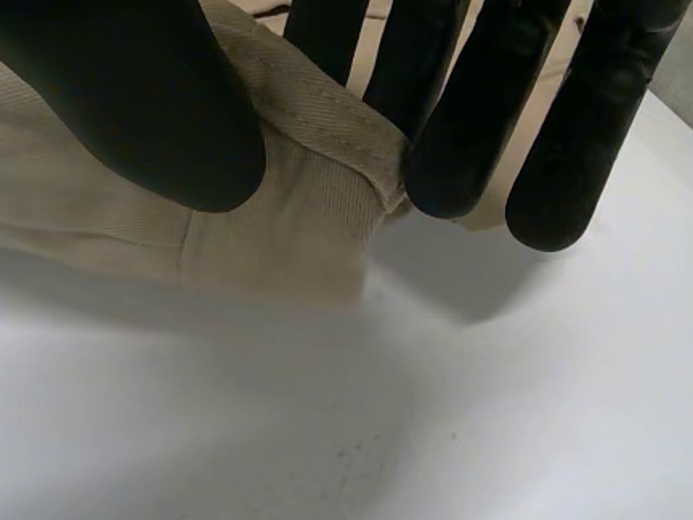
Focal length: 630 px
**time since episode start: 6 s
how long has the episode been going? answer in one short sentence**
it's been going for 6 seconds.

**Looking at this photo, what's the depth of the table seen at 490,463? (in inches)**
~7.4 inches

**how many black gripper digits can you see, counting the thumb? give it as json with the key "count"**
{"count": 5}

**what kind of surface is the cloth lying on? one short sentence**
it's lying on a smooth white surface that looks like a tabletop.

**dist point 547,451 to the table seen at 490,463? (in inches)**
~1.0 inches

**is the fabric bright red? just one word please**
no

